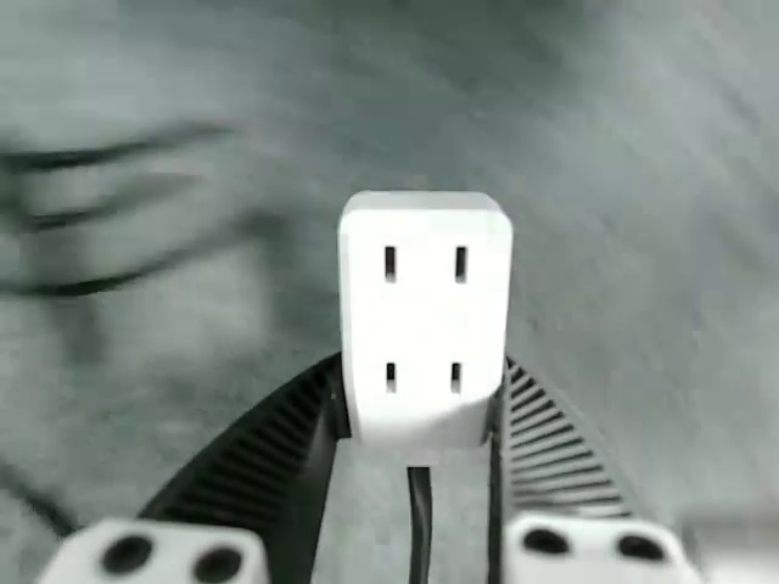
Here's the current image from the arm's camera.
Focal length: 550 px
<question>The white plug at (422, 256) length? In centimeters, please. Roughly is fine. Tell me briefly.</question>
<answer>Best guess, 6cm.</answer>
